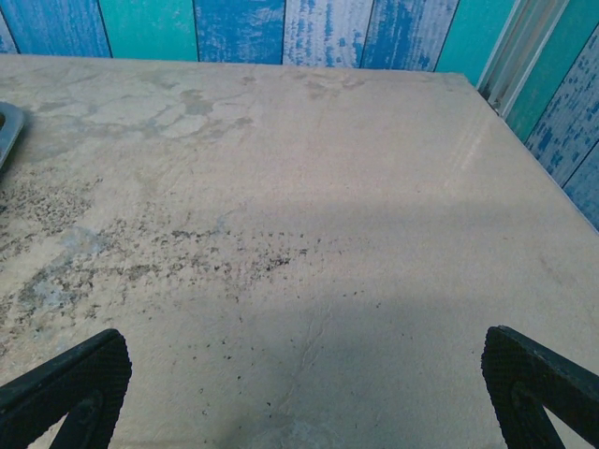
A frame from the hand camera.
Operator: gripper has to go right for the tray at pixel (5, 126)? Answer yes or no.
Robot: No.
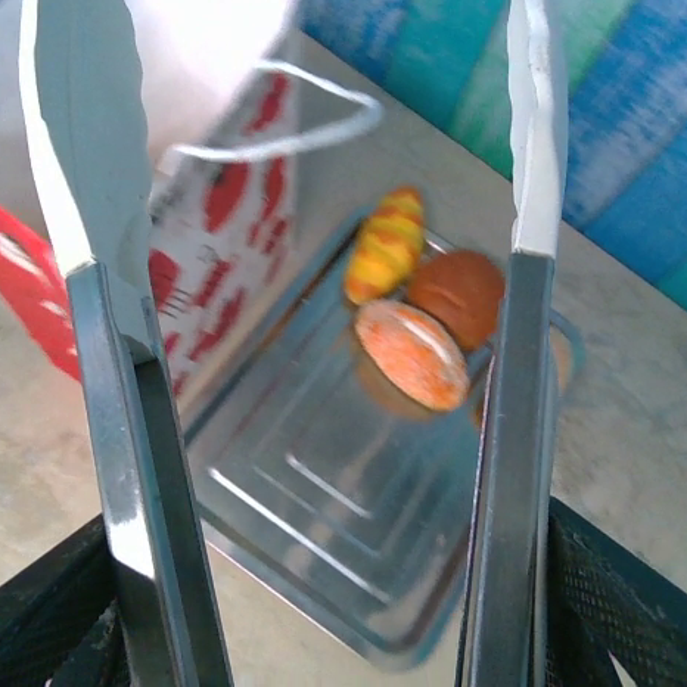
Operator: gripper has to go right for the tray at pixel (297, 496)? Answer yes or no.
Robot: No.
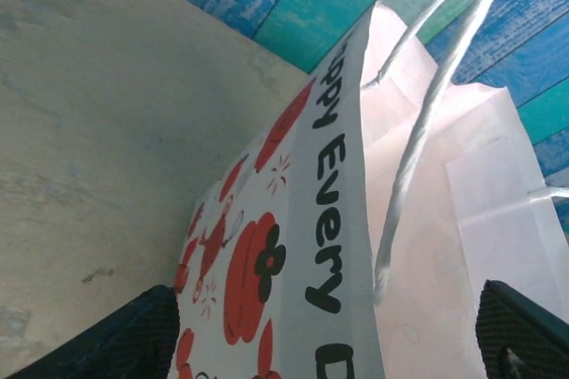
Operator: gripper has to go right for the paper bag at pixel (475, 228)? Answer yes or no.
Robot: Yes.
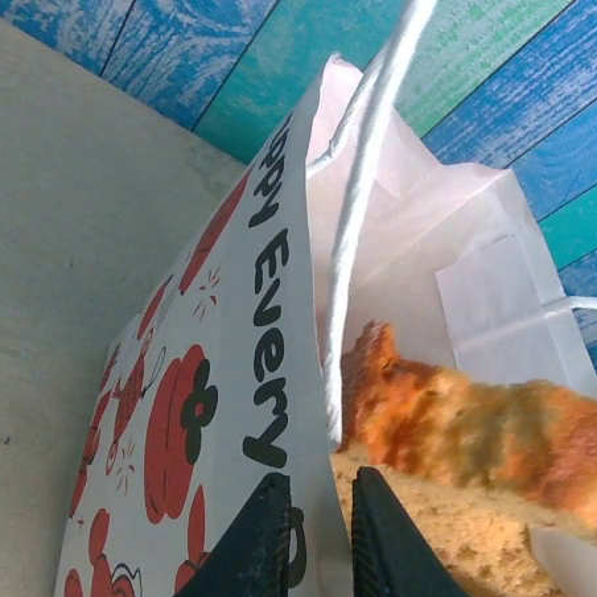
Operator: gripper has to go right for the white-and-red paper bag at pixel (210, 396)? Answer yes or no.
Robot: No.
